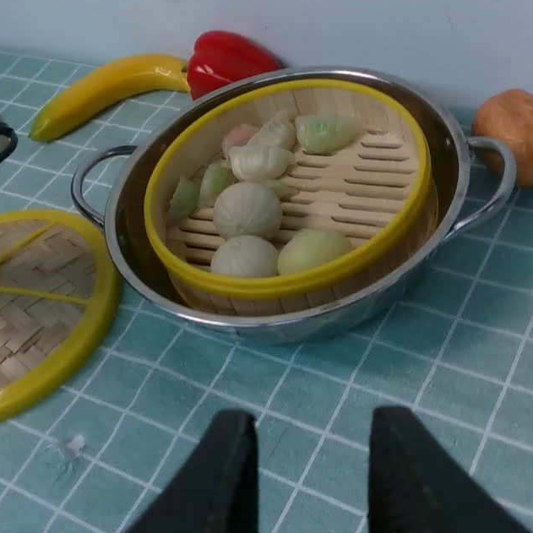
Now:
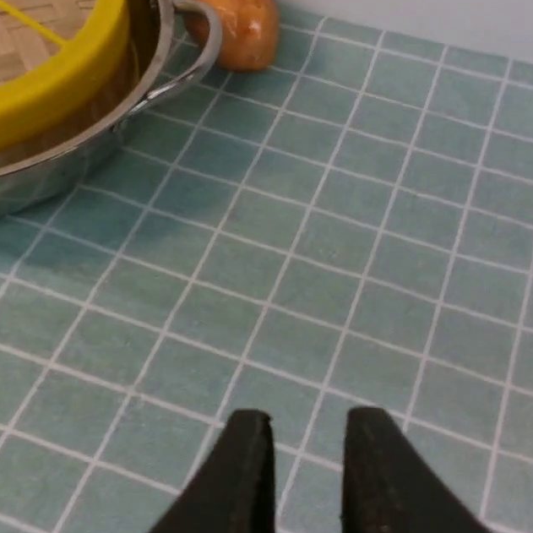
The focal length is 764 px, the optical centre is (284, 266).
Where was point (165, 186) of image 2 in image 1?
[471, 298]
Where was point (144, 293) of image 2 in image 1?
[465, 397]
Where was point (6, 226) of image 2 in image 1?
[342, 340]
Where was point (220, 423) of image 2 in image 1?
out of view
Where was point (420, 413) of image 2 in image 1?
out of view
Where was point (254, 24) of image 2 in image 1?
out of view
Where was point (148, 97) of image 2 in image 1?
[454, 229]
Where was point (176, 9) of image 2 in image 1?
[471, 147]
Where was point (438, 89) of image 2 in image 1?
out of view
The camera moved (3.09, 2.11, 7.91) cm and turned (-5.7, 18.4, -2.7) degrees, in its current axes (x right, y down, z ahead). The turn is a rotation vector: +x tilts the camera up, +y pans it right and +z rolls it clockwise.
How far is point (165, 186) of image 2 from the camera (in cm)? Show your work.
Same point in image 1: (471, 298)
Lens distortion: small
Without the rotation = (471, 298) rotated by (5.7, -18.4, 2.7) degrees = (222, 224)
Shift in x = 222 − 165 = 57 px
Pixels from centre = 222 − 284 = -62 px
Depth = (focal length × move right − pixels from centre × move ahead) / shift = (764 × 3.09 − (-62) × 7.91) / 57 = (2360.76 − (-490.42)) / 57 = 2851.18 / 57 = 50.0 cm
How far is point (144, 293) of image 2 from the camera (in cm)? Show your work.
Same point in image 1: (465, 397)
Lens distortion: small
Without the rotation = (465, 397) rotated by (5.7, -18.4, 2.7) degrees = (211, 320)
Shift in x = 211 − 144 = 67 px
Pixels from centre = 211 − 284 = -73 px
Depth = (focal length × move right − pixels from centre × move ahead) / shift = (764 × 3.09 − (-73) × 7.91) / 67 = (2360.76 − (-577.43)) / 67 = 2938.19 / 67 = 43.9 cm
